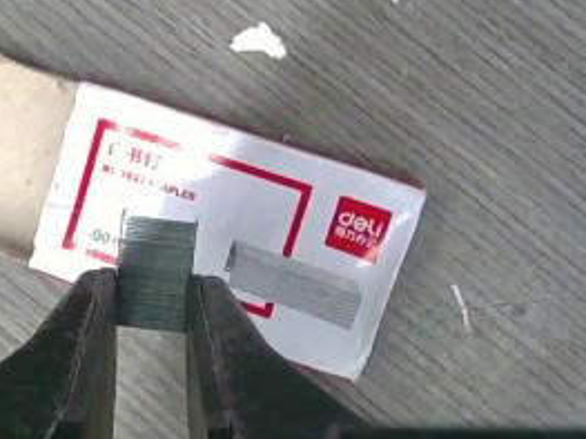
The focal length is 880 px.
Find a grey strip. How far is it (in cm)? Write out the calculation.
Pixel: (308, 279)
Opposite edges: (226, 266), (355, 309)
Size in the image = √((355 - 226)² + (309 - 266)²) = 136 px
Physical size ≈ 2.5 cm
Depth = focal length · physical size / size in the image = 880 · 2.5 / 136 = 16.2 cm
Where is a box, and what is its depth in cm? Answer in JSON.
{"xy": [232, 228], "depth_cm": 16.6}
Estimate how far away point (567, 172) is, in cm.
16.3
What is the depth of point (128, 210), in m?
0.169
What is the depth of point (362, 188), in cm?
15.9
